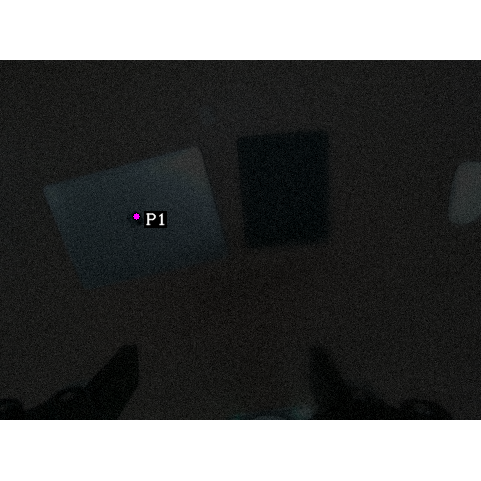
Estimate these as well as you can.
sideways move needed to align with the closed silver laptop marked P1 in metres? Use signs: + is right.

-0.189

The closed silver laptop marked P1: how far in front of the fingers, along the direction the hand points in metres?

0.386

